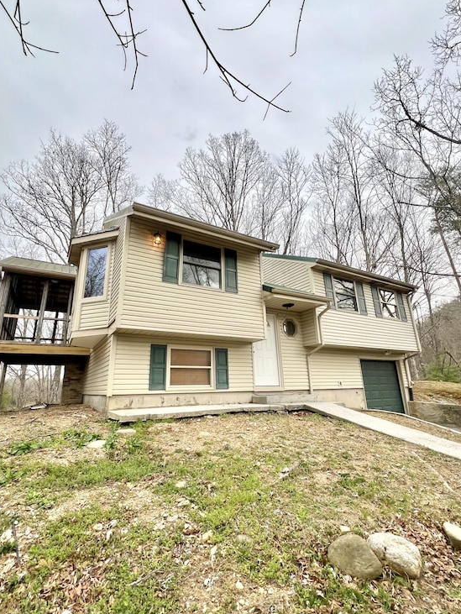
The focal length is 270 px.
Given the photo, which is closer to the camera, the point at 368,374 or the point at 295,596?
the point at 295,596

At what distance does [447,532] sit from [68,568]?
10.1ft

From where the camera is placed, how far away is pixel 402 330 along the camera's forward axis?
12433mm

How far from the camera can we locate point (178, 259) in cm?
735

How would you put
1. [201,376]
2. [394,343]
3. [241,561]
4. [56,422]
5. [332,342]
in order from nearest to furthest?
[241,561]
[56,422]
[201,376]
[332,342]
[394,343]

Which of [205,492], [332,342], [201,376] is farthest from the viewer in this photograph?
[332,342]

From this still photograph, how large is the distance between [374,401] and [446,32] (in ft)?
36.5

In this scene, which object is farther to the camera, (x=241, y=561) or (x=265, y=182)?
(x=265, y=182)

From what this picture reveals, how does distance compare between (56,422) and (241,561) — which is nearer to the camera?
(241,561)

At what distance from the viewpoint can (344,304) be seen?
11009mm

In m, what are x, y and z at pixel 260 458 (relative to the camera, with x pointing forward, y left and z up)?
(3.94, -0.42, -2.12)

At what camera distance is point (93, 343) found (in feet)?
26.7

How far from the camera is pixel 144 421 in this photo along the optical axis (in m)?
5.67

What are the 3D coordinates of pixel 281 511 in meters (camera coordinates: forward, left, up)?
(2.66, -0.48, -1.92)

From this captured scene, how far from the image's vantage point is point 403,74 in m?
6.64

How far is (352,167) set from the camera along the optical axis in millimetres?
16820

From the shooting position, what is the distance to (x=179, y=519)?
2.54 m

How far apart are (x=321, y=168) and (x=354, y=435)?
16.8 metres

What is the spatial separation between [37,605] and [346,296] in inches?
446

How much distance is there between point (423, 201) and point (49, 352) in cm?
1581

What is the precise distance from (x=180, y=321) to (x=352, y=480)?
4.87m

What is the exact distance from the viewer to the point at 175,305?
23.1ft

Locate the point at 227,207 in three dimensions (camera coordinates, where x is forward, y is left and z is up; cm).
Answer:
(1620, 19, 592)
